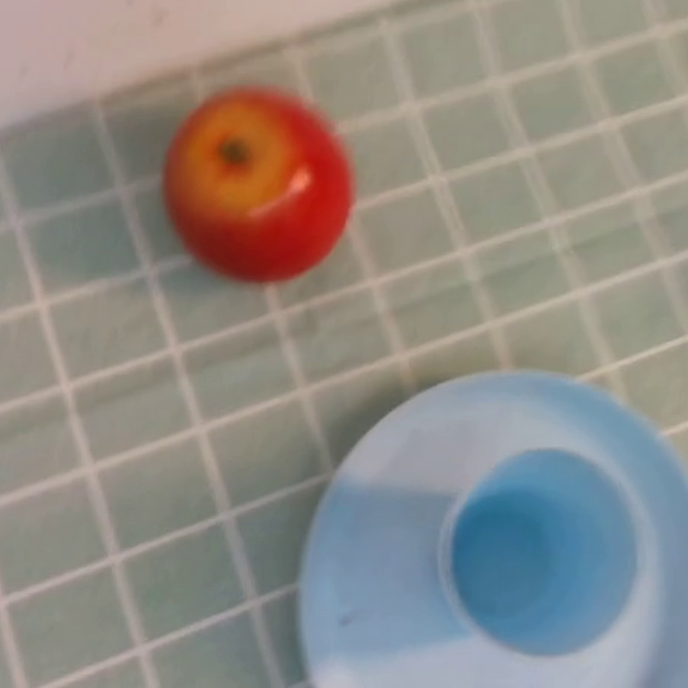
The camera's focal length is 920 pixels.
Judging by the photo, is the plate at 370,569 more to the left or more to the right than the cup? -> Left
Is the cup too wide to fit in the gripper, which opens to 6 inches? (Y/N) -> N
